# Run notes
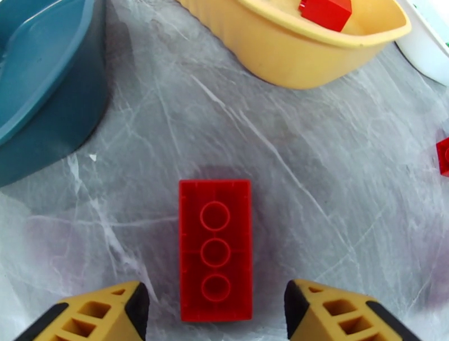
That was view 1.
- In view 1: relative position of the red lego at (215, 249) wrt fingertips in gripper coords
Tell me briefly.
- 0.4 cm to the left, 1.2 cm up and 1.5 cm forward.
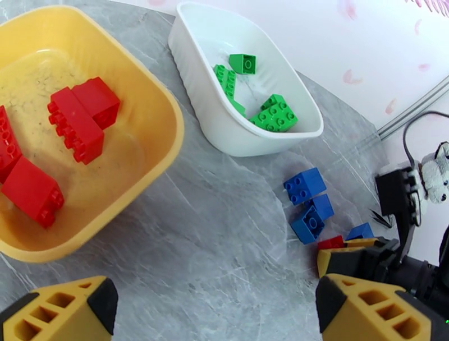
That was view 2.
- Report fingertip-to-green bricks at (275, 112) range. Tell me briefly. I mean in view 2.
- Looks like 22.8 cm.
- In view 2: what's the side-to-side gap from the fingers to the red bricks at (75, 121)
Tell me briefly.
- For the red bricks at (75, 121): 11.2 cm to the left.
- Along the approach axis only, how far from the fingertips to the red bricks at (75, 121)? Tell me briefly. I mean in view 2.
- That'd be 9.8 cm.
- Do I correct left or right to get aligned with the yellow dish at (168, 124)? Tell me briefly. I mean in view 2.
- Left for the yellow dish at (168, 124).
